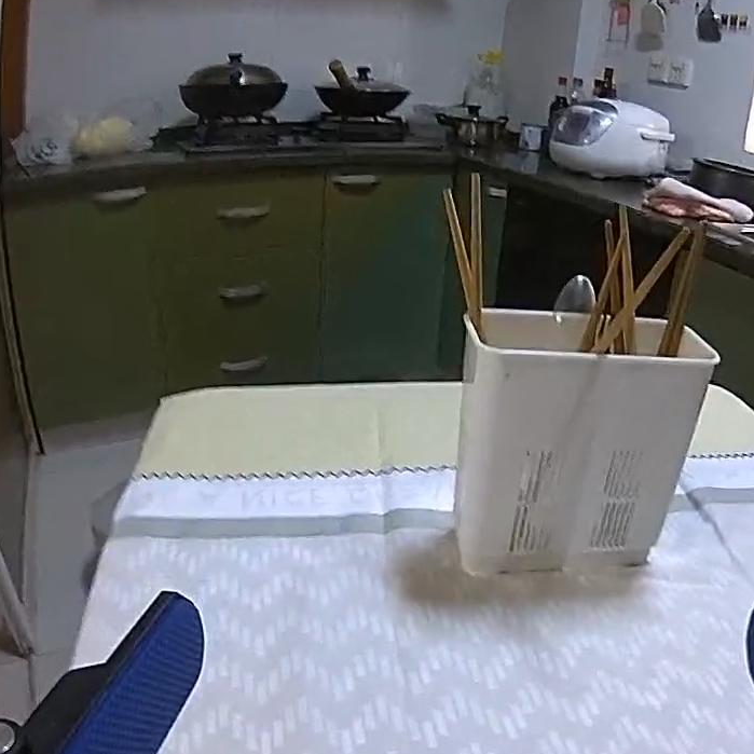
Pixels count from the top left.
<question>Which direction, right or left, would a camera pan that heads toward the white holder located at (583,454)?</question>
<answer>Right.</answer>
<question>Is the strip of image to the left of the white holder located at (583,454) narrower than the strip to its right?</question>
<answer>No.</answer>
